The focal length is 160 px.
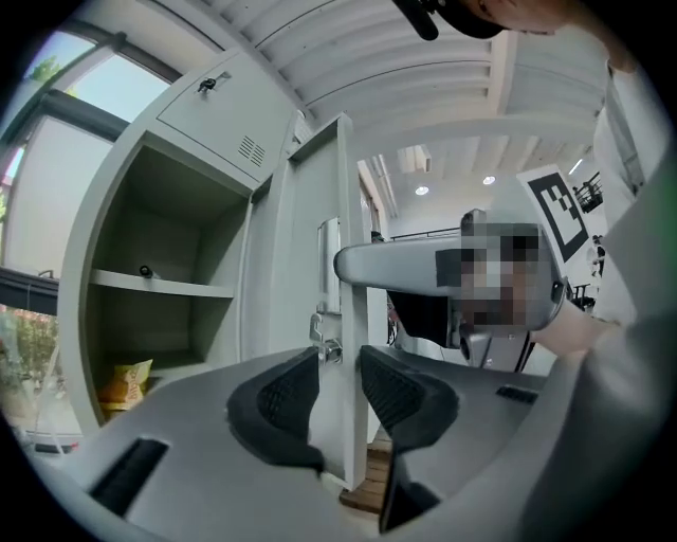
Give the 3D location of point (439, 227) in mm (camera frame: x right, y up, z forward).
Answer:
(3807, 1610, 5347)

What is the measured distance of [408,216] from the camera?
592.8 centimetres

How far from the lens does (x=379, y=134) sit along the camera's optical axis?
1.26 m

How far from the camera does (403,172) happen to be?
4573mm

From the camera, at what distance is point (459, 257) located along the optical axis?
0.07m

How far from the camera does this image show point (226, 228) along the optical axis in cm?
36.4

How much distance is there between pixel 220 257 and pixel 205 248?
0.15 m

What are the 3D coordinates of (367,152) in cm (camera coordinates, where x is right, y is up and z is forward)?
(30.2, 121.6, 143.4)

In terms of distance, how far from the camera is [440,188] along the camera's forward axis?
203.26 inches

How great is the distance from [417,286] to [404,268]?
0.01 metres

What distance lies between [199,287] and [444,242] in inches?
13.43

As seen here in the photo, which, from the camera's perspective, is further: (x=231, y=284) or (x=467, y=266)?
(x=231, y=284)

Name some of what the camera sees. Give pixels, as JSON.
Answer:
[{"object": "narrow upright handle plate", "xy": [329, 258]}, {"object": "small metal latch", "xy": [325, 344]}]

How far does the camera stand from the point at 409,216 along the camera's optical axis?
5903 mm

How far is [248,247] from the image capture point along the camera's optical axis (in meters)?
0.28

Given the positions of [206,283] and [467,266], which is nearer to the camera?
[467,266]

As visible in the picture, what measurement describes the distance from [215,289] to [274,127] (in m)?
0.46

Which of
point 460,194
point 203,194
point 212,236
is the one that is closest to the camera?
point 203,194
